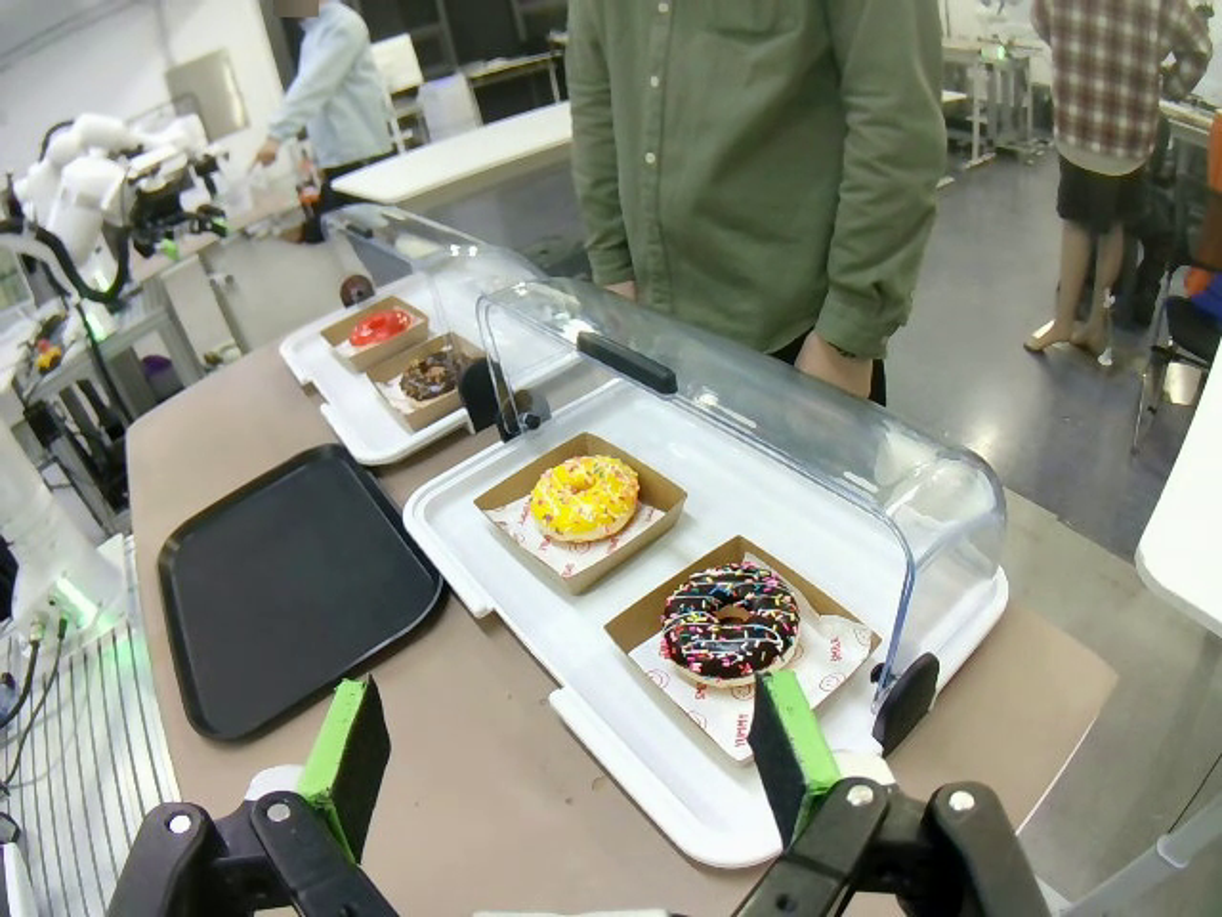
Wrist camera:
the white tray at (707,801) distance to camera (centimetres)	37.4
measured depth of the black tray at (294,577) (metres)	0.608
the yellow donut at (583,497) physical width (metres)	0.091
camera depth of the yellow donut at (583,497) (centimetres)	56.8
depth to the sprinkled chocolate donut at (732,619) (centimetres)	44.0
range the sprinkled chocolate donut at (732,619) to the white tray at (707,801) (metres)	0.120
